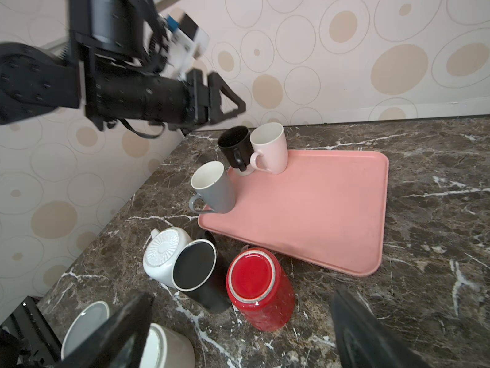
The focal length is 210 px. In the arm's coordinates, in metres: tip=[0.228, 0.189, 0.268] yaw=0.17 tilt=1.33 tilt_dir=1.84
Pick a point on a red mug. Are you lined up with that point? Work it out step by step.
Red mug: at (260, 287)
Going straight down, the gripper lands: below the picture
Gap right in the picture ≈ -0.040 m
Gap up in the picture ≈ 0.081 m
Picture right, in the arm's axes = (cos(yaw), sin(yaw)) = (cos(0.17), sin(0.17)) = (0.986, 0.169)
Picture up, in the arm's axes = (-sin(yaw), cos(yaw)) = (-0.169, 0.986)
Move = gap right * picture right + gap up * picture up = -0.040 * (0.986, 0.169) + 0.081 * (-0.169, 0.986) = (-0.053, 0.073) m
New position = tip + move = (0.228, 0.189) + (-0.053, 0.073) = (0.175, 0.262) m
Distance to move = sqrt((-0.053)^2 + 0.073^2) = 0.090 m
Lined up (within 0.02 m)? 0.090 >= 0.02, so no
